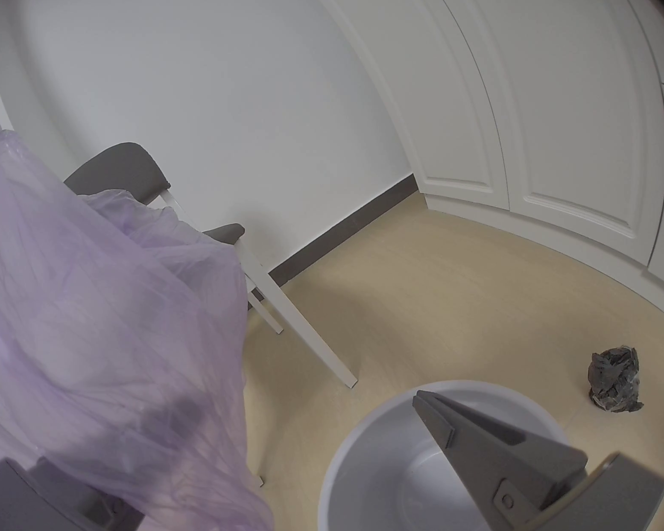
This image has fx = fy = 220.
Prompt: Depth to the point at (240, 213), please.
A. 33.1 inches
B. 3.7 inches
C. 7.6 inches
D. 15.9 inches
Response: A.

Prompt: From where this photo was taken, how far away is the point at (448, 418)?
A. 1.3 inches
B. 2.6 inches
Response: B.

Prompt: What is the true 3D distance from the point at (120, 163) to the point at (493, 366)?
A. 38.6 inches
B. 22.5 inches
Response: A.

